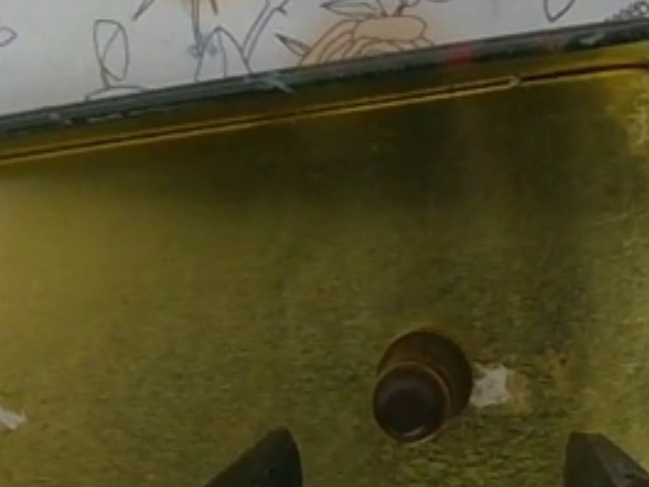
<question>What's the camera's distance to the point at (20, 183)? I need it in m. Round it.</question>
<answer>0.18 meters from the camera.</answer>
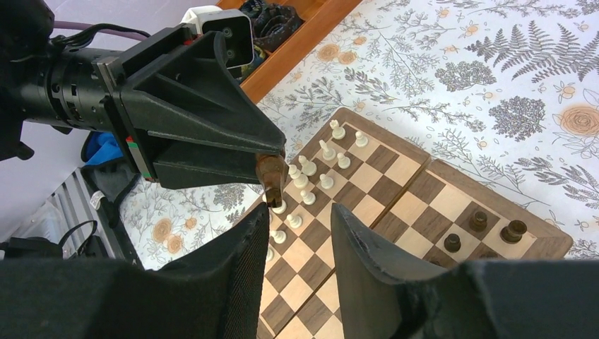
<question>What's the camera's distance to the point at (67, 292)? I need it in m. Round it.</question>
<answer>0.03 meters from the camera.</answer>
